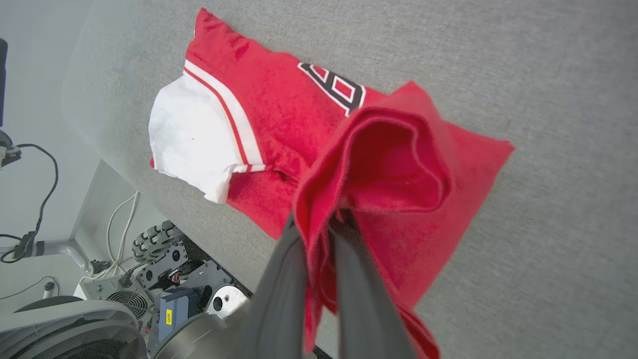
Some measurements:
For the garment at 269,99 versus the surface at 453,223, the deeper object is the garment at 269,99.
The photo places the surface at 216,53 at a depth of 23.5 centimetres.
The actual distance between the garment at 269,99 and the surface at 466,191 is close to 16.3 centimetres.
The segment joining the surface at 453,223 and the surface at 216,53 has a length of 25.3 centimetres.
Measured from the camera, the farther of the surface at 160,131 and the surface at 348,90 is the surface at 160,131.
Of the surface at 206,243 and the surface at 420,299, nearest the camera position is the surface at 420,299.
